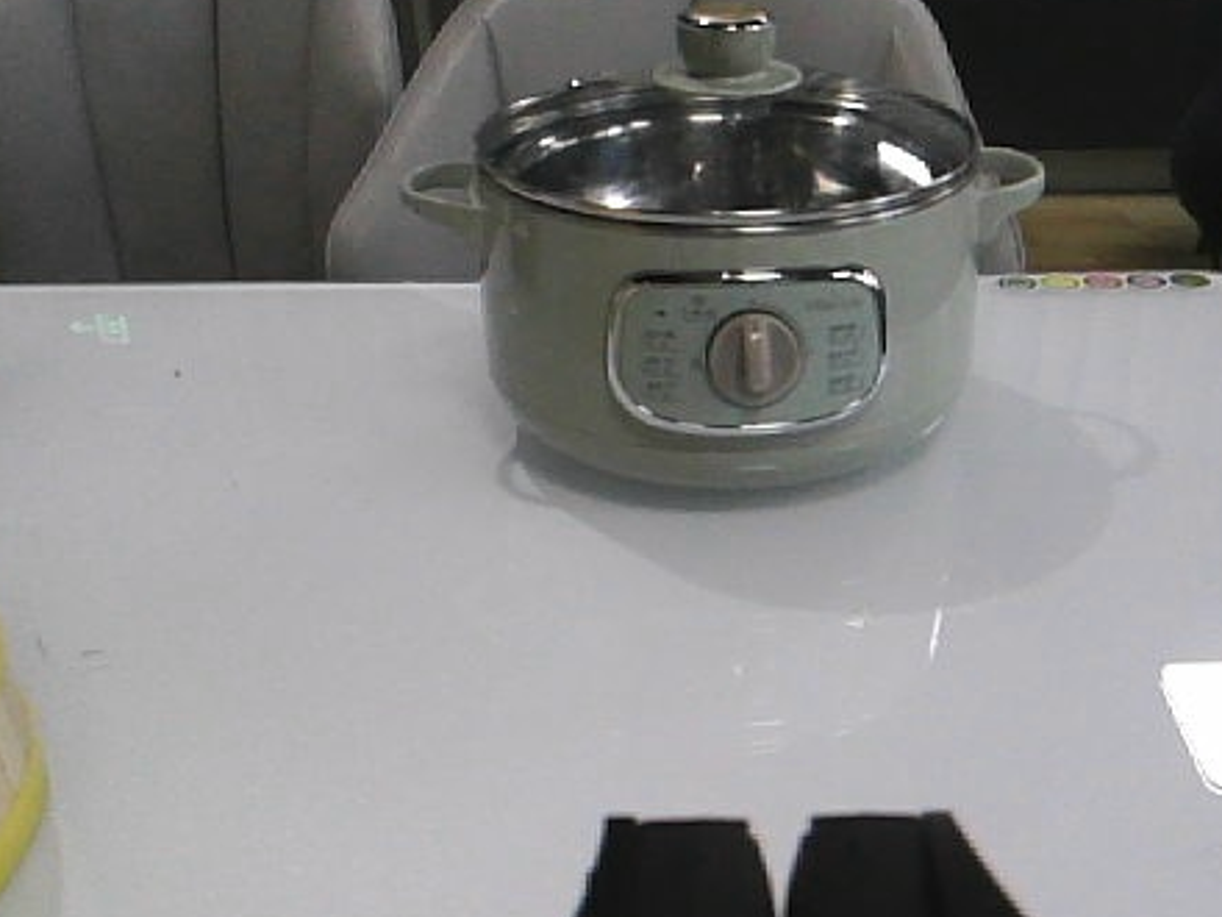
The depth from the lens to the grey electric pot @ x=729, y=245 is 56.3 centimeters.
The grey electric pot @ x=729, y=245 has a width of 25.7 centimeters.
